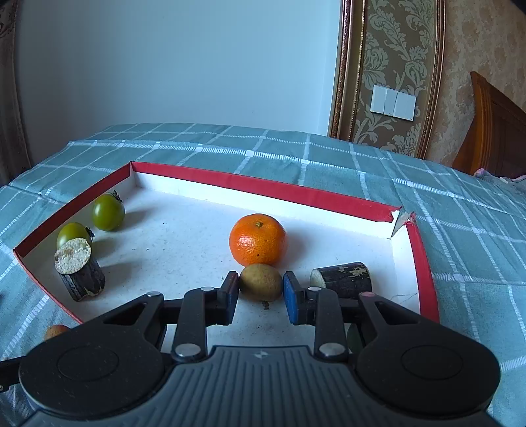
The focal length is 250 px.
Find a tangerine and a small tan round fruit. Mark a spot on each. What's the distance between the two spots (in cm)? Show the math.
Tangerine: at (258, 239), depth ~ 17.0 cm
Small tan round fruit: at (260, 280), depth ~ 14.4 cm
Difference across the image ~ 2.3 cm
Depth difference = 17.0 - 14.4 = 2.6 cm
Distance = sqrt(difference across the image**2 + depth difference**2) = sqrt(2.3**2 + 2.6**2) = 3.5 cm
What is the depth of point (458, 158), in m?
0.764
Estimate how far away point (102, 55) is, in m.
0.561
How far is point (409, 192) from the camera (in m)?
0.316
